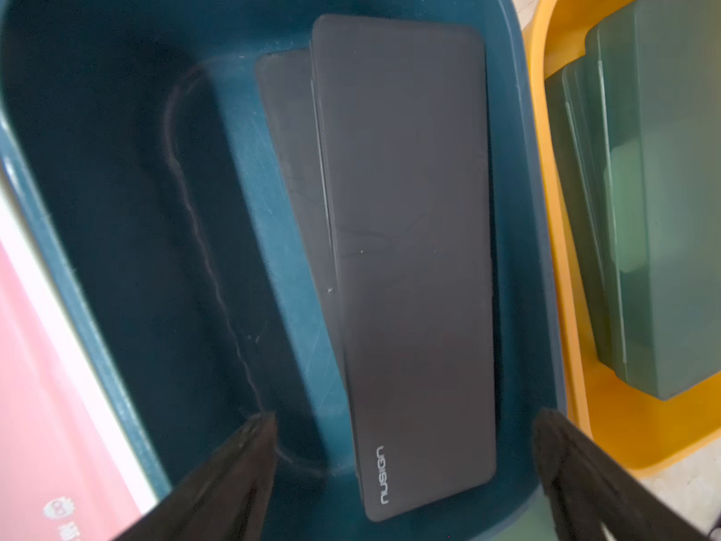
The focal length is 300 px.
1. If the end effector travels 2 cm straight along where it's pointed, does it stop short of the blue tub seen at (107,212)? True or false?
true
2. Is the blue tub seen at (107,212) leftward or rightward of the gripper?
left
3. Tell me the up/down offset of the blue tub seen at (107,212) relative to the end effector's line of sight in the wrist image. [cm] Positive means up.
5.6
